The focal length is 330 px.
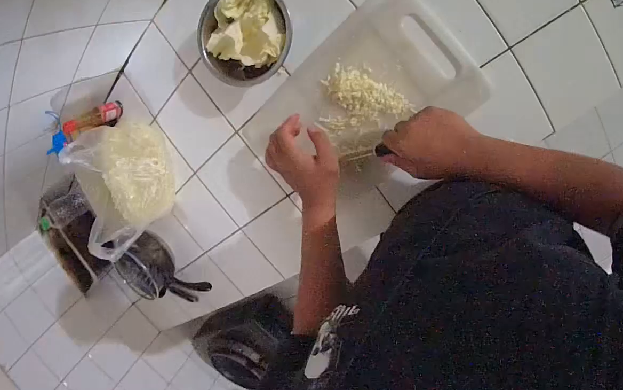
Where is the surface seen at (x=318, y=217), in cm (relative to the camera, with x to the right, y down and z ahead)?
(1.1, 3.4, 50.5)

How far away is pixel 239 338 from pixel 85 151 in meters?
0.674

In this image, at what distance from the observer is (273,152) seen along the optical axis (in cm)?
51.6

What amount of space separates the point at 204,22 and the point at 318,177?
314 millimetres

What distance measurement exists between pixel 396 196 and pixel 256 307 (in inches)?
21.77

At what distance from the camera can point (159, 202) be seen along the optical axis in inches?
26.39

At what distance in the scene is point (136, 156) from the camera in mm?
604

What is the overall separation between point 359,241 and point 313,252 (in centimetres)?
12.0

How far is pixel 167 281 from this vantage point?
31.57 inches

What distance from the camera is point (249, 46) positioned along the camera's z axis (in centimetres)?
46.4

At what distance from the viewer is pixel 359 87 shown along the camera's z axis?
475 mm

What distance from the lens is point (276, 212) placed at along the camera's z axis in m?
0.655

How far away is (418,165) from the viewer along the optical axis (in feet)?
1.293

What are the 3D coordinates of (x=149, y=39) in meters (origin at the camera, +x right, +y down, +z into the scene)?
(-0.345, -0.321, 0.573)

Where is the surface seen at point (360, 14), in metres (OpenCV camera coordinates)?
(0.071, -0.271, 0.437)

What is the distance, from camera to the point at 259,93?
0.552 m
